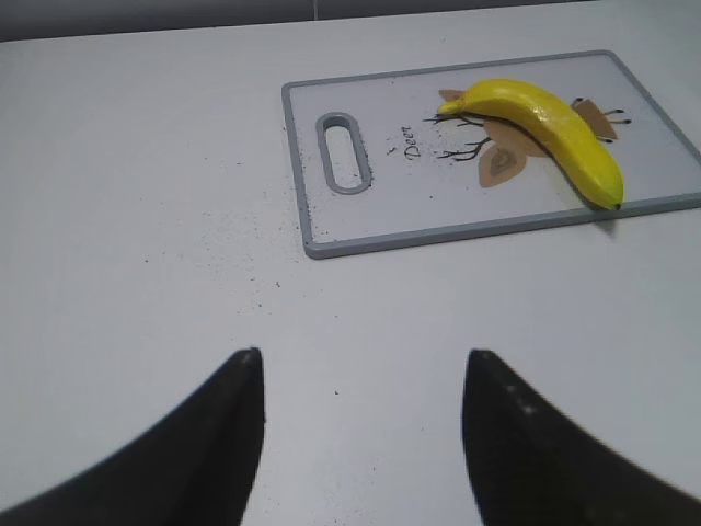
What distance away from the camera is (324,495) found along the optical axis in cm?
31.8

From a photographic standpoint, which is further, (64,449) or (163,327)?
(163,327)

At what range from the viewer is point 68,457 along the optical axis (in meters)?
0.331

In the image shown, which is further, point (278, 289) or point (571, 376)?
point (278, 289)

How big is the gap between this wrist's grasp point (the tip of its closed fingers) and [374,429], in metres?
0.237

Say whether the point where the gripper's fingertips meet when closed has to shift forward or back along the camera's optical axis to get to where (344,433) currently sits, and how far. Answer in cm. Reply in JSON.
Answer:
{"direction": "forward", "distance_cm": 22.0}

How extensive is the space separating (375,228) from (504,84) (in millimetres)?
196

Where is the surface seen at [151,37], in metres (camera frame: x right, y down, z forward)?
(-0.231, -0.239, 0.619)

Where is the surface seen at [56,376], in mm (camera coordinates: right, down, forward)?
(-199, 86, 363)

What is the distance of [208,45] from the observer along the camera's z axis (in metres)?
0.611

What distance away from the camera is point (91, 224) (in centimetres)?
44.7

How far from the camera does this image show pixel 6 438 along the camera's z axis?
337 millimetres

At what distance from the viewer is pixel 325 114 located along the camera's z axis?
525mm

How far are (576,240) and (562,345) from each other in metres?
0.101

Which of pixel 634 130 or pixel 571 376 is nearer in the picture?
pixel 571 376

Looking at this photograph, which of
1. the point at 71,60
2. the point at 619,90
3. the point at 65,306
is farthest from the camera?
the point at 71,60

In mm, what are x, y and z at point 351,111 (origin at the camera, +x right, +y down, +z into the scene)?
(-3, -134, 530)

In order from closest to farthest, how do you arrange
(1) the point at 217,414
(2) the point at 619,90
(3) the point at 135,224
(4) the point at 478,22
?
(1) the point at 217,414, (3) the point at 135,224, (2) the point at 619,90, (4) the point at 478,22

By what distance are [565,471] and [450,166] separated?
0.424 meters

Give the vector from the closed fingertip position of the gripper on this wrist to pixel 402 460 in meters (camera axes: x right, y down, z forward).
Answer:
(0.027, 0.098, 0.210)

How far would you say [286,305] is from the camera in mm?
399

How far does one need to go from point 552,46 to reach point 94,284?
0.530 metres

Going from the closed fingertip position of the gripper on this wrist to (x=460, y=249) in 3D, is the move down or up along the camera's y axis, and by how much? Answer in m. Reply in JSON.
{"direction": "up", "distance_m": 0.031}

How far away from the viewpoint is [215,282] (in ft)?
1.350

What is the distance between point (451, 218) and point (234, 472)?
0.365m

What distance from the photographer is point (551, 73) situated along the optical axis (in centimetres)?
56.8

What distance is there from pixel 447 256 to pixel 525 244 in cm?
6.5
